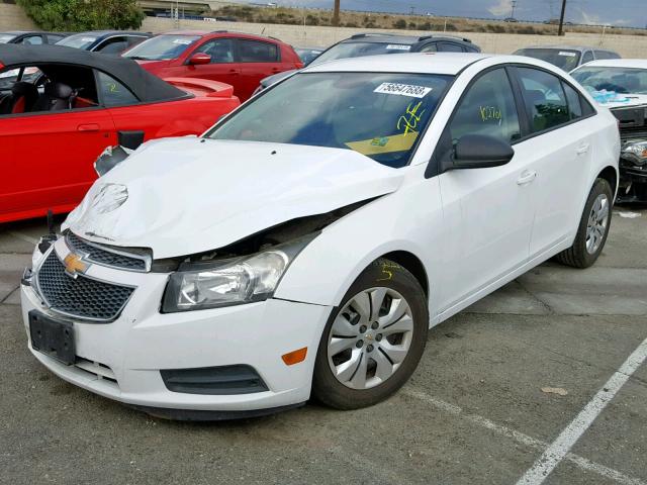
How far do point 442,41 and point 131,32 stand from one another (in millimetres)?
6699

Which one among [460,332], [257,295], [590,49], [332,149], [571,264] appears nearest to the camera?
[257,295]

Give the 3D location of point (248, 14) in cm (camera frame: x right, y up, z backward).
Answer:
(-760, 2301, -7094)

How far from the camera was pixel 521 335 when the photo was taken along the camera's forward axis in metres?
4.23

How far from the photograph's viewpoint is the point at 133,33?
14.1m

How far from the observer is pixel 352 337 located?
10.2 ft

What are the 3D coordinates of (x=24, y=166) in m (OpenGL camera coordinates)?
(-2.30, 0.59, -5.42)

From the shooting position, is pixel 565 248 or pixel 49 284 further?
pixel 565 248

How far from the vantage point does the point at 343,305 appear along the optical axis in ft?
9.89

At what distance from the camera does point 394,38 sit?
1040 centimetres

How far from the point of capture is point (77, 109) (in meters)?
5.77

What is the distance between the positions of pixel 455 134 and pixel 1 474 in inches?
104

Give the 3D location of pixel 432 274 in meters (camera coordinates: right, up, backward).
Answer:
(0.54, -0.16, -3.50)

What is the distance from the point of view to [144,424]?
3.09 m

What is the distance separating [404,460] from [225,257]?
111 centimetres

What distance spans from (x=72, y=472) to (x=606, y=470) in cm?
215

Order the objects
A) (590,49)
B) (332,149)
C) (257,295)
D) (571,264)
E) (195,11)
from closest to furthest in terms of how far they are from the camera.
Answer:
(257,295)
(332,149)
(571,264)
(590,49)
(195,11)

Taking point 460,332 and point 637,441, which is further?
point 460,332

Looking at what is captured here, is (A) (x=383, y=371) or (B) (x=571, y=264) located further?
(B) (x=571, y=264)

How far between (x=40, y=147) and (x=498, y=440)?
415 centimetres

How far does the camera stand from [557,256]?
5.49m

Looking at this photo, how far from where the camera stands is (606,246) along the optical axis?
6.30 meters

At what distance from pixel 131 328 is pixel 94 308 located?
0.77ft
